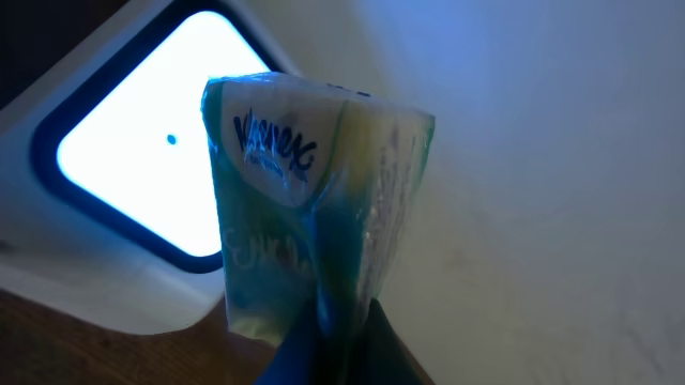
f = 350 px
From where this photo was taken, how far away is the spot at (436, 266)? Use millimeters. ~253 millimetres
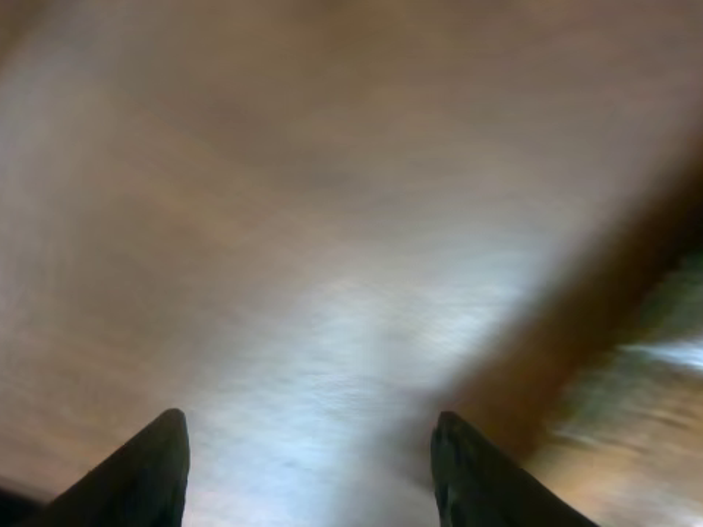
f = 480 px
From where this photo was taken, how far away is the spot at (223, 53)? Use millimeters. ~106 millimetres
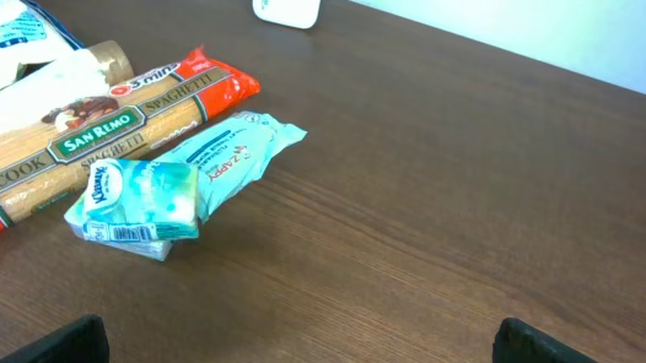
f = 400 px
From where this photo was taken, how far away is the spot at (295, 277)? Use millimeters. ~303 millimetres
